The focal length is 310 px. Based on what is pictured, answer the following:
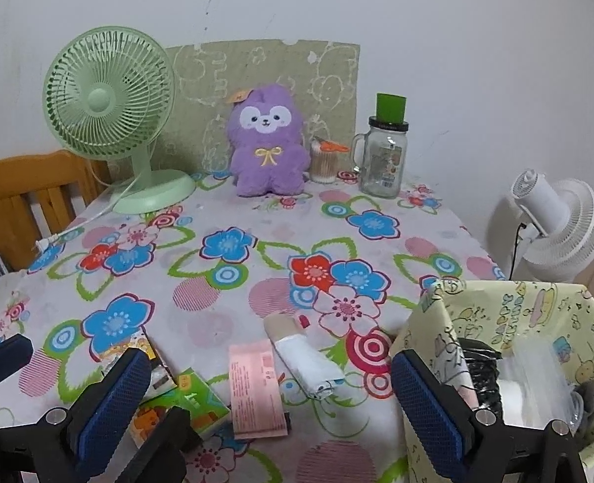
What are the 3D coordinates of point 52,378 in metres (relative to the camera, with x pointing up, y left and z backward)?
(-0.128, 0.232, -0.199)

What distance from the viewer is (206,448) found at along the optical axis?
0.177 m

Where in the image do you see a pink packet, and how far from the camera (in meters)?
[253,388], 0.215 meters

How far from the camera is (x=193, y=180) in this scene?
56.7 centimetres

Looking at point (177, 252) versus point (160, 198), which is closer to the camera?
point (177, 252)

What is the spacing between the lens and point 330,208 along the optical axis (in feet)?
1.628

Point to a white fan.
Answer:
[560,230]

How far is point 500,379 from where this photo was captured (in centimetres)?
21.0

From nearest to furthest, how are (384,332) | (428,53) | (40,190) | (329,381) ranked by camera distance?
(329,381) → (384,332) → (428,53) → (40,190)

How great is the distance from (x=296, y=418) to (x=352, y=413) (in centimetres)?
4.4

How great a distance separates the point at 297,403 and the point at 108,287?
26.2 centimetres

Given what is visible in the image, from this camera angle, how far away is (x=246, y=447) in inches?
7.08

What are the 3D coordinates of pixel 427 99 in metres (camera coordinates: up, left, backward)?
(0.316, -0.291, -0.578)

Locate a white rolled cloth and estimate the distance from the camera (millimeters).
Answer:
[302,359], 230 millimeters

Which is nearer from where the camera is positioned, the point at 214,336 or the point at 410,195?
the point at 214,336

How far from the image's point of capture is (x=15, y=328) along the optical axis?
0.238 m

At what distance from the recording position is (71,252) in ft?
1.220

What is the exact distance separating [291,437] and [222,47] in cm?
62.8

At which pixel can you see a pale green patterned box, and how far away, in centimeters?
[520, 314], 20.2 centimeters

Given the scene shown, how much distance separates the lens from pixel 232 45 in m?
0.501

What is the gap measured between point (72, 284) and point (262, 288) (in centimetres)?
25.0
